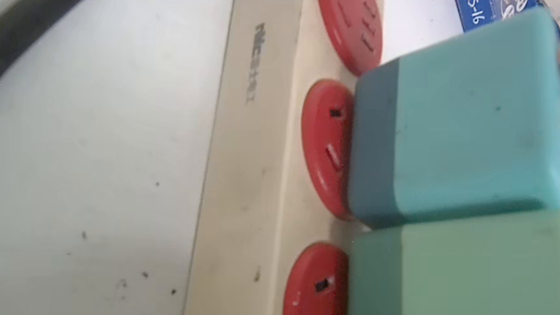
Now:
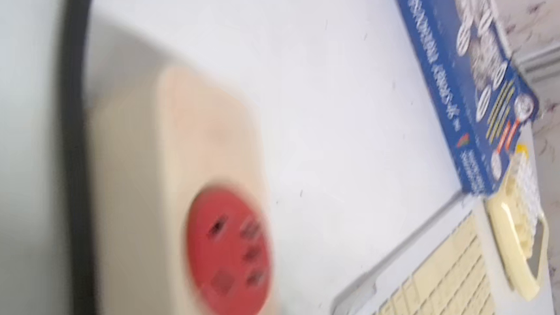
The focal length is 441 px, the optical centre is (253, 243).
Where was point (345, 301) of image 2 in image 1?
hidden
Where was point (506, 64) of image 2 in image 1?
out of view
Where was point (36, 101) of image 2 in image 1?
out of view
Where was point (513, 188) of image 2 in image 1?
hidden
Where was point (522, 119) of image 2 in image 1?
hidden
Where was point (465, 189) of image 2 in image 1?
hidden
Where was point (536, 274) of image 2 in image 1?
hidden
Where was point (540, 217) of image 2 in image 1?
hidden
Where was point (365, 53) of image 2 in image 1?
out of view
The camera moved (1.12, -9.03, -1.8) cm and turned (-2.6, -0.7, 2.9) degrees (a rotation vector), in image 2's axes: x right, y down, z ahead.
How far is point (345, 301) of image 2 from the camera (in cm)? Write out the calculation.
Same point in image 1: hidden, so can't triangulate
Depth ≈ 22.1 cm
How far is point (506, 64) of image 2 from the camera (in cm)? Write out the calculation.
Same point in image 1: out of view, so can't triangulate
Depth ≈ 41.5 cm
